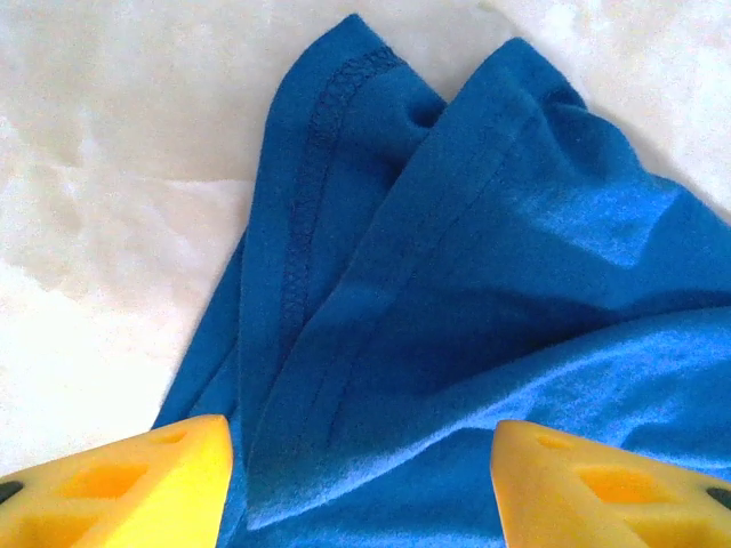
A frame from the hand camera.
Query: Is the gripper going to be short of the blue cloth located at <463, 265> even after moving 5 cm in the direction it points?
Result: Nope
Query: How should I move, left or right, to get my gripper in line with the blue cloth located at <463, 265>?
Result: Right
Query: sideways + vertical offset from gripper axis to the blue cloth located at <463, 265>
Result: Right 2.7 cm, then up 2.3 cm
